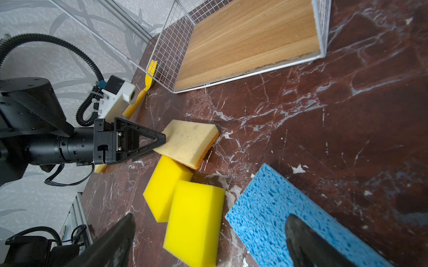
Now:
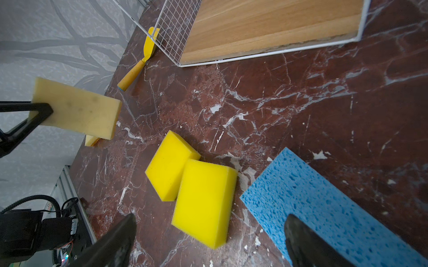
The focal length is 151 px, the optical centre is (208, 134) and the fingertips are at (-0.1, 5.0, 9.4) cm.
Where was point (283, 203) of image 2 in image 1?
[264, 220]
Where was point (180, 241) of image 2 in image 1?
[174, 266]
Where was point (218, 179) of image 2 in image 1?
[203, 198]
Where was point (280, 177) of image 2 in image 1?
[260, 193]
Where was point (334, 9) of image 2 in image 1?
[300, 31]
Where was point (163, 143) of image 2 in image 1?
[157, 166]
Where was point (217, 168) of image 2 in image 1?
[202, 187]
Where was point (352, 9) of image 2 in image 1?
[314, 30]
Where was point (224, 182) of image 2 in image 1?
[208, 201]
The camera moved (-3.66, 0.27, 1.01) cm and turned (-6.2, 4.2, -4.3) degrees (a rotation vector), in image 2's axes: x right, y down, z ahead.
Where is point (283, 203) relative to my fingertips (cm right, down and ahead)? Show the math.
Same point in image 1: (264, 220)
Lens distortion: small
With the camera's turn undone = (264, 220) rotated by (6.2, -4.2, 4.3) degrees = (244, 201)
Shift in x = 244 - 283 = -39 px
Pixels from centre = 244 - 208 = 36 px
Depth = (focal length * move right - pixels from centre * move ahead) / shift = (151 * (-3.66) - 36 * 1.01) / (-39) = (-552.66 - 36.36) / (-39) = -589.02 / (-39) = 15.1 cm
Right of the camera ≈ 7.5 cm
Down from the camera ≈ 6.4 cm
Offset = (right, down, depth) - fingertips = (7.5, 6.4, 15.1) - (-0.1, 5.0, 9.4) = (7.6, 1.4, 5.7) cm
Between the fingers? no
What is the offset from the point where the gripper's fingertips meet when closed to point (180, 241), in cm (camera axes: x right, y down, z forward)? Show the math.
Same point in image 1: (174, 266)
Lens distortion: small
With the camera's turn undone = (174, 266) rotated by (6.2, -4.2, 4.3) degrees = (157, 239)
Shift in x = 157 - 180 = -23 px
Pixels from centre = 157 - 208 = -51 px
Depth = (focal length * move right - pixels from centre * move ahead) / shift = (151 * (-3.66) - (-51) * 1.01) / (-23) = (-552.66 - (-51.51)) / (-23) = -501.15 / (-23) = 21.8 cm
Right of the camera ≈ -4.1 cm
Down from the camera ≈ 14.5 cm
Offset = (right, down, depth) - fingertips = (-4.1, 14.5, 21.8) - (-0.1, 5.0, 9.4) = (-4.0, 9.5, 12.4) cm
Between the fingers? no
